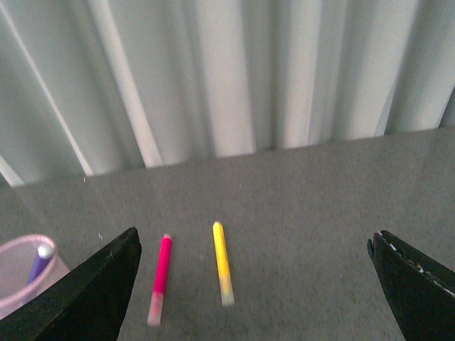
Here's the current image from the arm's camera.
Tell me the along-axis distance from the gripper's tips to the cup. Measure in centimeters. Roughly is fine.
16

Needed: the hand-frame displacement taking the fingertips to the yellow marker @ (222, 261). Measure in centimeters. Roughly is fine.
left: 2; down: 24; forward: 21

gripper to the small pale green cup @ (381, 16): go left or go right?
Not in frame.

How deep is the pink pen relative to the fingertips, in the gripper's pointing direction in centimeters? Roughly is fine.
20

